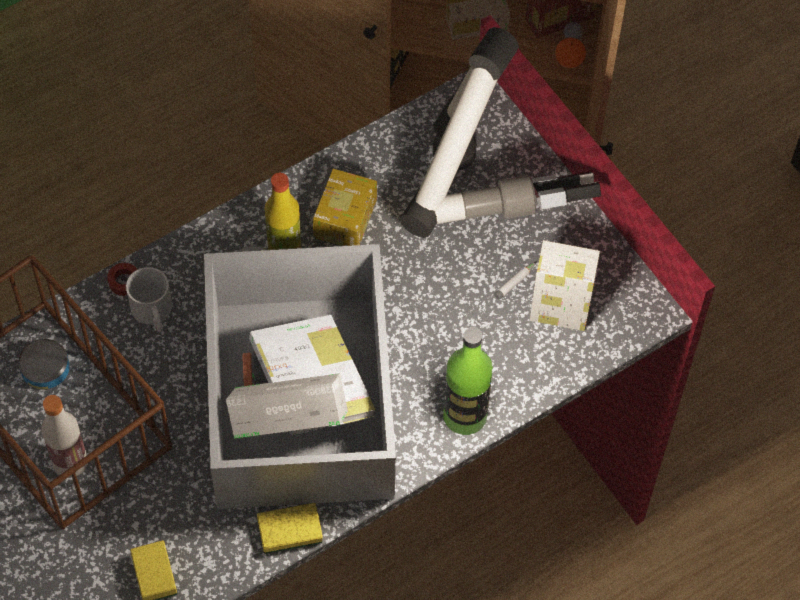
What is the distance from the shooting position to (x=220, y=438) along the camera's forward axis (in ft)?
11.504

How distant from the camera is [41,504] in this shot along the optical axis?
3516 mm

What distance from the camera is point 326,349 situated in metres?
3.563

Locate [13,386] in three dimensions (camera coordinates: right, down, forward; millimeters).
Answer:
(-672, 150, 3631)

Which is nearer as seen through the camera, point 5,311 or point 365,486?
point 365,486

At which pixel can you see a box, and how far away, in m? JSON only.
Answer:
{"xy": [287, 405], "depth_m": 3.418}

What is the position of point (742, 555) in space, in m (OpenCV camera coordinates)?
(0.737, 0.550, 4.496)

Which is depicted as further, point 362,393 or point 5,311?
point 5,311

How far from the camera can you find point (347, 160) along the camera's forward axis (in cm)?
386.0

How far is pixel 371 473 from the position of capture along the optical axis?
3.440 meters

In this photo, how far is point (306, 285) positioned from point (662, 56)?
69.03 inches

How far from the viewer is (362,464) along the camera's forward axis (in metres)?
3.406

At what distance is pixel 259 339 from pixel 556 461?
4.020 ft

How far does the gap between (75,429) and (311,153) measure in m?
1.662

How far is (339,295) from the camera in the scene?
3705mm

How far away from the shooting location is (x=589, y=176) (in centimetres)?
371.8

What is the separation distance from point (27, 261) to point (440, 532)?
4.364ft

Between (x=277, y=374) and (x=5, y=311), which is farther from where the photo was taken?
(x=5, y=311)

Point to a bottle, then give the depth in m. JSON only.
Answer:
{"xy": [468, 385], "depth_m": 3.432}
